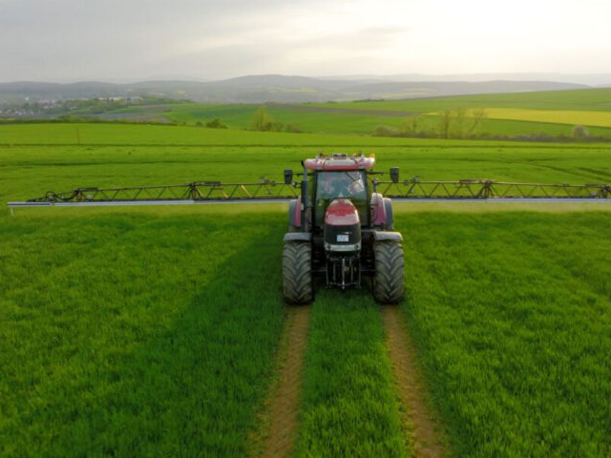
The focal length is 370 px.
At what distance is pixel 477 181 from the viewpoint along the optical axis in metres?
14.9

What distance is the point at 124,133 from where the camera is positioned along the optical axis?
52.9m

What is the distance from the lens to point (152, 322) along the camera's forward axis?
7.30m

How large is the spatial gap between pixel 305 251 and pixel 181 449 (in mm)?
4121

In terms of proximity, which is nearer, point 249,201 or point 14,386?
point 14,386

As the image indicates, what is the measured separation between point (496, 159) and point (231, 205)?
78.9ft

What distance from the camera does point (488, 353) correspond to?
5.93m

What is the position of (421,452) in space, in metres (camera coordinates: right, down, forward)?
(1.44, 2.76, 4.53)

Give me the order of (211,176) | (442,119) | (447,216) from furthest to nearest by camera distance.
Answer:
(442,119) → (211,176) → (447,216)

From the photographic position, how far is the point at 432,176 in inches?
903

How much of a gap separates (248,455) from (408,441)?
2.00 metres

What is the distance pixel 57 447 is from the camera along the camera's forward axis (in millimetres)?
4679

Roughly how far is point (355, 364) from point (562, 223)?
10.7 metres

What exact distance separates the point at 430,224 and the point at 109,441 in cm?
1088

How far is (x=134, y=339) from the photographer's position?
22.3ft

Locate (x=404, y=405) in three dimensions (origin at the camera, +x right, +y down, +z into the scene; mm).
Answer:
(1412, 2508, 5236)

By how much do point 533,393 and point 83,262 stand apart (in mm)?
10596

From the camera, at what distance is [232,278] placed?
919 cm

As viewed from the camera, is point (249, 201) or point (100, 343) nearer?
point (100, 343)

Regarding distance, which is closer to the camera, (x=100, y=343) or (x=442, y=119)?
(x=100, y=343)

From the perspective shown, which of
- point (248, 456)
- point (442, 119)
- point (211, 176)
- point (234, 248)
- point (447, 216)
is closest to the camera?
point (248, 456)

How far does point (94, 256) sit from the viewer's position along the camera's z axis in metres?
10.8

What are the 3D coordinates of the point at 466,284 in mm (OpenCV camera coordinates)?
(3713, 1286, 8404)
